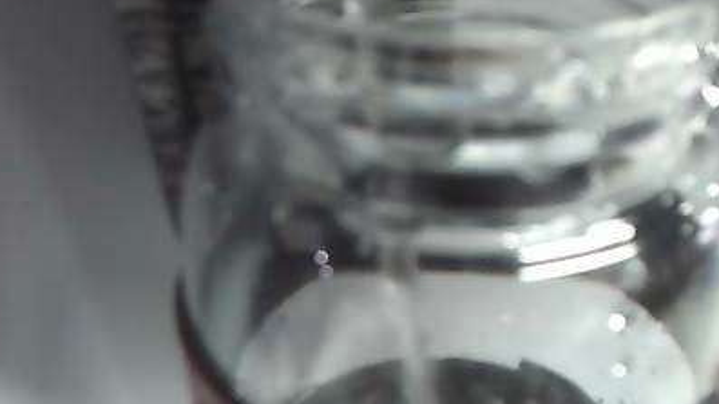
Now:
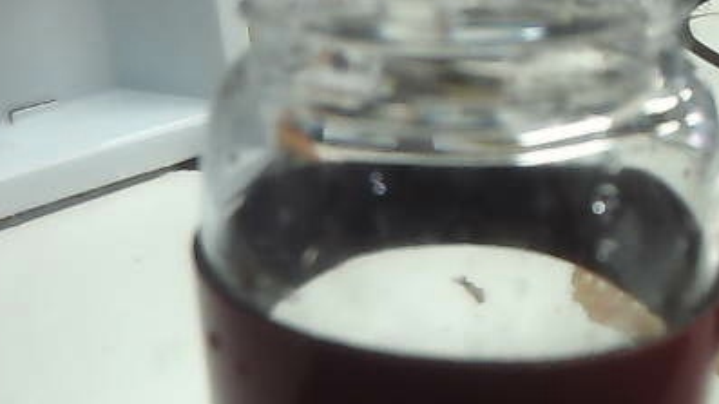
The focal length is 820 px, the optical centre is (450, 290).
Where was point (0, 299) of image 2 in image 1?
out of view
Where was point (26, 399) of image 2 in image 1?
out of view
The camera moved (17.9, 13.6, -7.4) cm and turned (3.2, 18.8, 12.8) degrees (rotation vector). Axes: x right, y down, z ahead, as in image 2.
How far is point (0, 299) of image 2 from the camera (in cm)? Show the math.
Match in image 1: out of view, so can't triangulate
Depth by eye ≈ 27.4 cm
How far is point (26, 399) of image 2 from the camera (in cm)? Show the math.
Match in image 1: out of view, so can't triangulate
Depth by eye ≈ 23.4 cm
